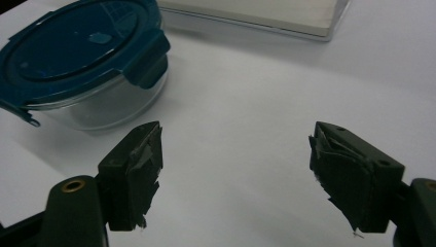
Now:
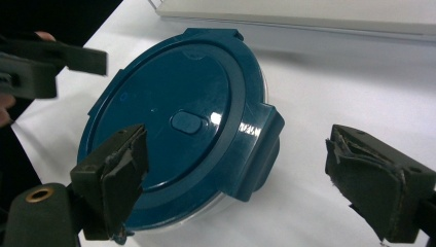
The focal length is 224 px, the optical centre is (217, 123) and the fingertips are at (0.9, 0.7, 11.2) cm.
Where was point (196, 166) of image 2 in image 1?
[100, 62]
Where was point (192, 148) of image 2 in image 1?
[100, 52]
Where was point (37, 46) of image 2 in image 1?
out of view
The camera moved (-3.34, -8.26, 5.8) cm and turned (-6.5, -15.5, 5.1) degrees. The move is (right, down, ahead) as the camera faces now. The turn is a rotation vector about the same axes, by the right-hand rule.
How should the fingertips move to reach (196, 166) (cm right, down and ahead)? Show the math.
Match in image 1: (100, 62)
Lens distortion: small
With the camera's turn undone = (100, 62) rotated by (6.5, 15.5, -5.1) degrees = (161, 49)
Parallax in y = 49 - 166 = -117 px
Pixels from centre = 49 - 123 = -74 px
Depth = (focal length · move down - pixels from centre · move ahead) / parallax = (224 · (-8.26) - (-74) · 5.8) / (-117) = (-1850.24 - (-429.2)) / (-117) = -1421.04 / (-117) = 12.1 cm
Right of the camera = (x - centre x) · depth / focal length = (196 - 217) · 12.1 / 224 = -1.1 cm
Down from the camera = (y - centre y) · depth / focal length = (166 - 123) · 12.1 / 224 = 2.3 cm
Offset = (right, down, depth) - fingertips = (-1.1, 2.3, 12.1) - (0.9, 0.7, 11.2) = (-2.0, 1.6, 0.9) cm
Is that point where the fingertips would close? no
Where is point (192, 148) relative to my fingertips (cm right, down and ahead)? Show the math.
Match in image 1: (100, 52)
Lens distortion: small
With the camera's turn undone = (100, 52) rotated by (6.5, 15.5, -5.1) degrees = (160, 39)
Parallax in y = 39 - 148 = -109 px
Pixels from centre = 39 - 123 = -84 px
Depth = (focal length · move down - pixels from centre · move ahead) / parallax = (224 · (-8.26) - (-84) · 5.8) / (-109) = (-1850.24 - (-487.2)) / (-109) = -1363.04 / (-109) = 12.5 cm
Right of the camera = (x - centre x) · depth / focal length = (192 - 217) · 12.5 / 224 = -1.4 cm
Down from the camera = (y - centre y) · depth / focal length = (148 - 123) · 12.5 / 224 = 1.4 cm
Offset = (right, down, depth) - fingertips = (-1.4, 1.4, 12.5) - (0.9, 0.7, 11.2) = (-2.3, 0.7, 1.3) cm
Is that point where the fingertips would close? maybe
